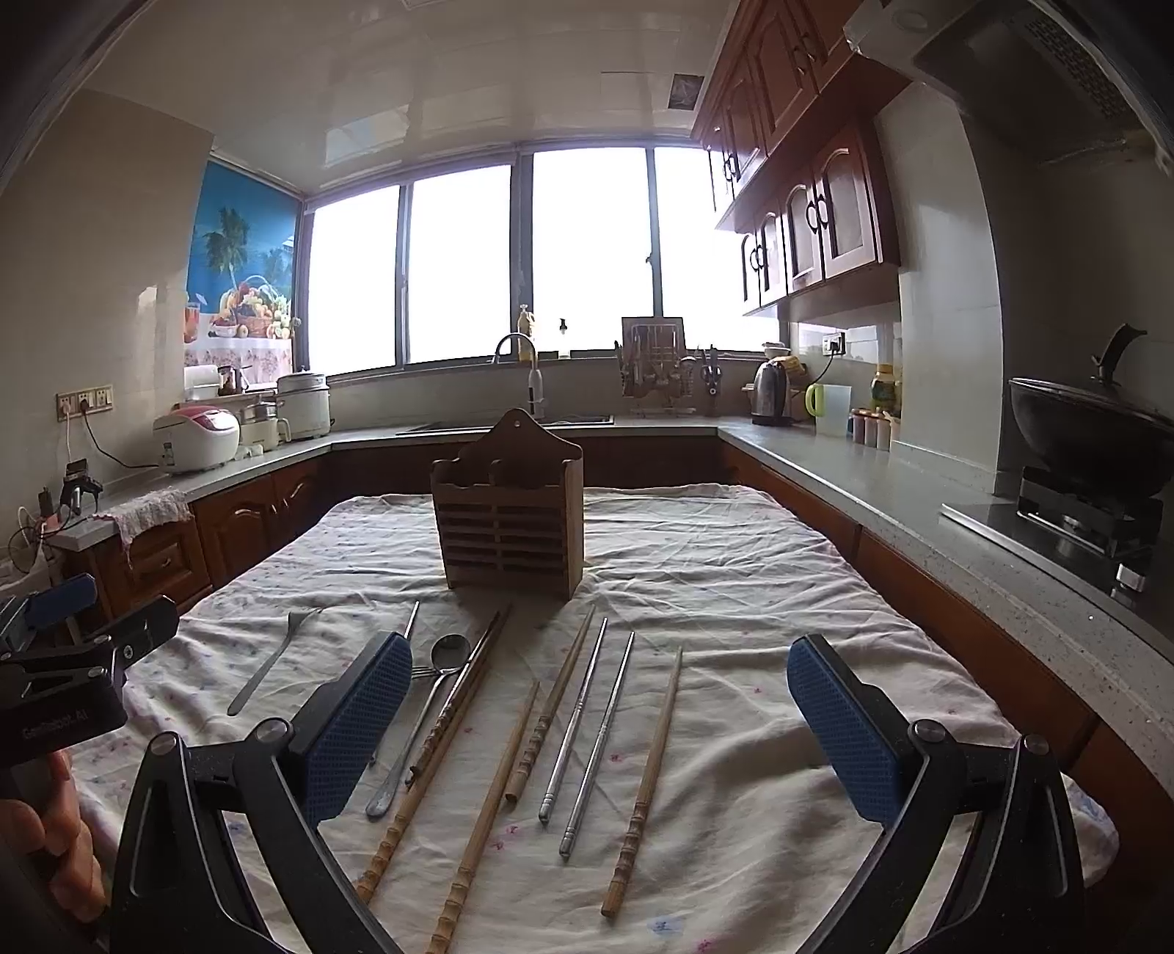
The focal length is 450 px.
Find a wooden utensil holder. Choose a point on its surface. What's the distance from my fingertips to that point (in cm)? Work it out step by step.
Where the fingertips would meet: pixel (600, 628), depth ≈ 12.9 cm
Wooden utensil holder: pixel (507, 505), depth ≈ 43.4 cm
Ahead = object depth - fingertip depth = 43.4 - 12.9 = 30.5 cm
Right of the fingertips ≈ -8.8 cm
Down from the fingertips ≈ -3.5 cm
Distance = √(ahead² + right² + down²) = √(30.5² + (-8.8)² + (-3.5)²) = 31.9 cm
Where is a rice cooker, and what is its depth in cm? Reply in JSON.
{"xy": [210, 435], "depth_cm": 103.9}
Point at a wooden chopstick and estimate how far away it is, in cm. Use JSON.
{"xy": [483, 820], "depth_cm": 19.0}
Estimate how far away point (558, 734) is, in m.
0.26
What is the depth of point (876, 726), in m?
0.06
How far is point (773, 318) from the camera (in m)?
2.02
